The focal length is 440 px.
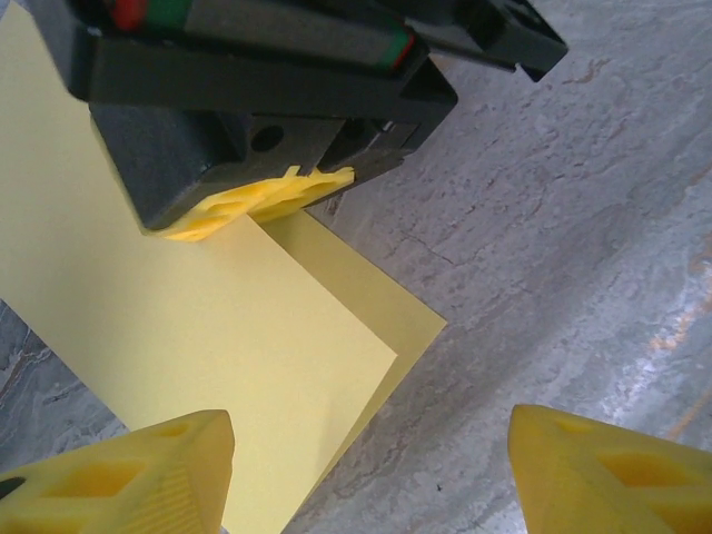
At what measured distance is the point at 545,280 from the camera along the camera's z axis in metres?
0.139

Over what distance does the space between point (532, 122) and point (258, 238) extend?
0.320ft

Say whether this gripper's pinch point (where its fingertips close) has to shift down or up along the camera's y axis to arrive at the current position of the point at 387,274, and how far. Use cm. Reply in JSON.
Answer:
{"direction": "up", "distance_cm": 3.3}

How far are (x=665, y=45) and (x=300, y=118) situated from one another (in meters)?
0.139

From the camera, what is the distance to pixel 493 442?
0.137 meters

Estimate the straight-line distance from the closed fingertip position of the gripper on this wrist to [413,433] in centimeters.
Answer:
5.4

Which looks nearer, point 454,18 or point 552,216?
point 454,18

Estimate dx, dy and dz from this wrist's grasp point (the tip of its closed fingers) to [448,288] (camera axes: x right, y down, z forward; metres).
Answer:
(0.027, -0.028, 0.051)

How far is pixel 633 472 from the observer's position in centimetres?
7.1

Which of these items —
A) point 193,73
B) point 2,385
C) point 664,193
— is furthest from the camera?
point 2,385

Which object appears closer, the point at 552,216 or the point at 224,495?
the point at 224,495

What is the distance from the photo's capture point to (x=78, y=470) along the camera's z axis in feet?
0.224

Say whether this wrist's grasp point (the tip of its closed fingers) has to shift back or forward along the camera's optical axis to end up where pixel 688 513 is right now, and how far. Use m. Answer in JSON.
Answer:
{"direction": "back", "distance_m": 0.035}

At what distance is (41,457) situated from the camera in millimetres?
162

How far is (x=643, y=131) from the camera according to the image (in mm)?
138

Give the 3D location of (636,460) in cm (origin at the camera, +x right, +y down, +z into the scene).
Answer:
(4.5, 3.1, 7.0)

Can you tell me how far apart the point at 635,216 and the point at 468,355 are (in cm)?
6.8

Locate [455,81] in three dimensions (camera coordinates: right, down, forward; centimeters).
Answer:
(3.2, -6.4, 15.0)

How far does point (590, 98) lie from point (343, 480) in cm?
15.0

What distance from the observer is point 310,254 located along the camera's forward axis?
15.1cm

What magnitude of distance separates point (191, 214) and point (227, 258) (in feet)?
0.174

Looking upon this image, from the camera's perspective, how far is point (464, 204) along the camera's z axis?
146 mm

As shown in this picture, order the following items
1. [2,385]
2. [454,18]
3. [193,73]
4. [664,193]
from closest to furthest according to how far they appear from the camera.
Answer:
[193,73]
[454,18]
[664,193]
[2,385]

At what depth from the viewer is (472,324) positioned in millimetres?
141

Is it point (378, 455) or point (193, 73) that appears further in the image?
point (378, 455)

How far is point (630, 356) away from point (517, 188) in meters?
0.063

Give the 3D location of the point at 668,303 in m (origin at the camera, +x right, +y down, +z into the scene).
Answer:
(0.094, 0.011, 0.132)
